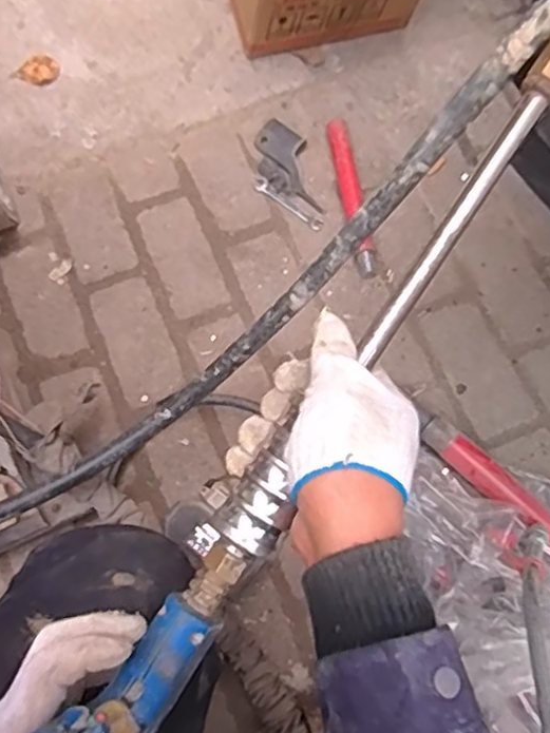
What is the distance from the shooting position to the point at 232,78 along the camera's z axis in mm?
1088

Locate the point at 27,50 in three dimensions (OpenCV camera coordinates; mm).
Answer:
(-369, -468, 1054)

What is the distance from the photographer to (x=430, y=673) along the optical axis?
0.334m

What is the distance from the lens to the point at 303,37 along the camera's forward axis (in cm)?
107.5

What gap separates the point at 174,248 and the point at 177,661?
0.674m

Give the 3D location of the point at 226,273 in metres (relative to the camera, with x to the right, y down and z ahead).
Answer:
(-0.069, -0.127, 0.981)

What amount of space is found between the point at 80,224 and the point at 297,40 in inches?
16.55

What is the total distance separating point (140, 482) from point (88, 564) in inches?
11.97

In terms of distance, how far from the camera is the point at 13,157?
3.354 feet

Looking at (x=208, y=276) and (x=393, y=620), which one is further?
(x=208, y=276)

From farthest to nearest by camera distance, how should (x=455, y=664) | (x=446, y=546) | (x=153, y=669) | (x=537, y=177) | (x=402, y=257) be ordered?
(x=402, y=257) > (x=446, y=546) > (x=537, y=177) > (x=153, y=669) > (x=455, y=664)

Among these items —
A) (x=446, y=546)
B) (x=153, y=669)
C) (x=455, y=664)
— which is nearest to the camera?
(x=455, y=664)

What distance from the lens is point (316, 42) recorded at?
1.100 meters

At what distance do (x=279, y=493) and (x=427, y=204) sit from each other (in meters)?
0.715

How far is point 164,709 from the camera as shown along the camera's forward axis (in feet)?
1.410

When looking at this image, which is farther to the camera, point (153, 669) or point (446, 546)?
point (446, 546)

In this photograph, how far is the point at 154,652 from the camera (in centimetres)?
42.2

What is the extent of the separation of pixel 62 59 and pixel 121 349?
462 millimetres

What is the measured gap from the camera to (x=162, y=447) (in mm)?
874

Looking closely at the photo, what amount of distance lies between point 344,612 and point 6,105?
0.951 metres

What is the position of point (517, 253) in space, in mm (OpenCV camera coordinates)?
(333, -153, 1019)

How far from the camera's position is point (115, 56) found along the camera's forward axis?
1.073 metres

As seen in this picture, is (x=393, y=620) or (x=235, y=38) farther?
(x=235, y=38)
